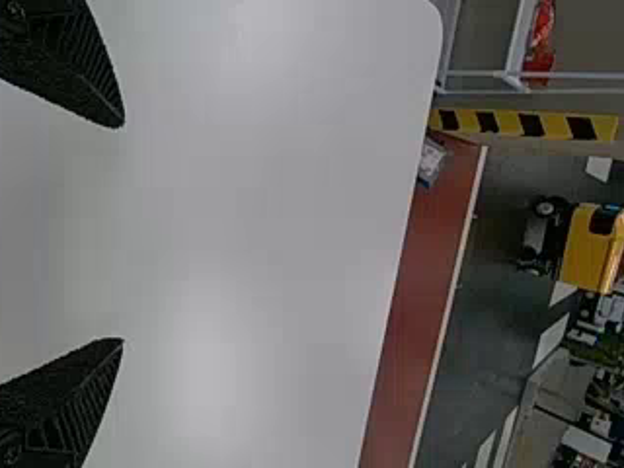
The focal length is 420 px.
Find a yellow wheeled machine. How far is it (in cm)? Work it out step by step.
Position in the image: (576, 236)
Edges: (564, 282), (584, 203)
Size in the image = sqrt((584 - 564)**2 + (282 - 203)**2) = 81 px
True size ~ 74.6 cm
Distance from the camera = focal length * true size / size in the image = 420 * 74.6 / 81 = 386.8 cm
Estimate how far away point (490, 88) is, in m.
1.90
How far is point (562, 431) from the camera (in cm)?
884.9
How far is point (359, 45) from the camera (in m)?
0.41
